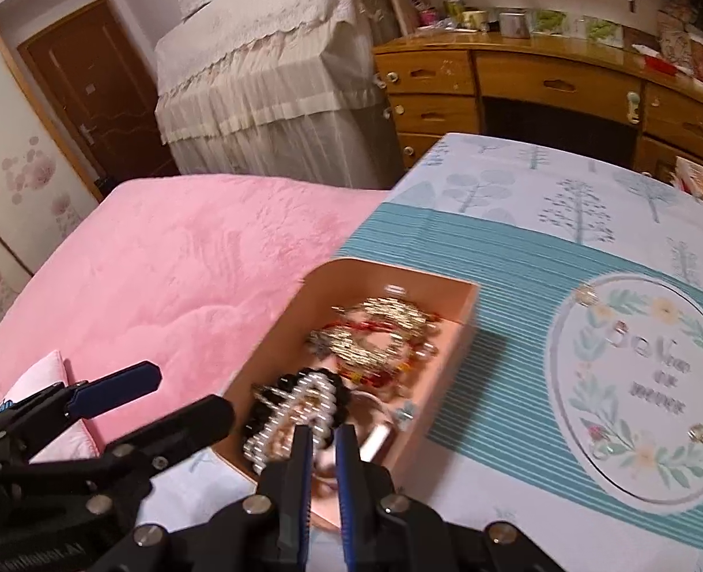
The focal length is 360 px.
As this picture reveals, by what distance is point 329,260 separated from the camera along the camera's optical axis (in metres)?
0.28

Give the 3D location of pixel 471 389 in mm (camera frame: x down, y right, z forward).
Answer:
(68, 83, 225)

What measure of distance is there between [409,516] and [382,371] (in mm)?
160

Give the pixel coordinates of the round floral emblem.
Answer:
[650, 396]

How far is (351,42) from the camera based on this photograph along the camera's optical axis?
104.5 cm

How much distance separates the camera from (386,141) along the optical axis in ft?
4.23

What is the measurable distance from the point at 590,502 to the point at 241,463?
0.758 feet

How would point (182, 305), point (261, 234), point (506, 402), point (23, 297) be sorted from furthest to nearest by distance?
point (23, 297) → point (261, 234) → point (182, 305) → point (506, 402)

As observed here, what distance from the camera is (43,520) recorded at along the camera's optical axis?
0.168ft

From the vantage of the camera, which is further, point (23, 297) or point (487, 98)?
point (23, 297)

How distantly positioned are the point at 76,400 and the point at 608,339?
0.35 m

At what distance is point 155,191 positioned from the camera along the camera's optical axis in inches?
45.24

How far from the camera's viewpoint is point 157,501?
214 millimetres

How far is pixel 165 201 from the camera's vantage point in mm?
1022

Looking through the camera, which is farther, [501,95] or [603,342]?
[501,95]

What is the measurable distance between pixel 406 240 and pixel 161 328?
18.81 inches

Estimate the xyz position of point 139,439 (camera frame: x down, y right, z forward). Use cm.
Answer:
(4.9, -7.1, 9.5)

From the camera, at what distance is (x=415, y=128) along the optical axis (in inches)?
45.26
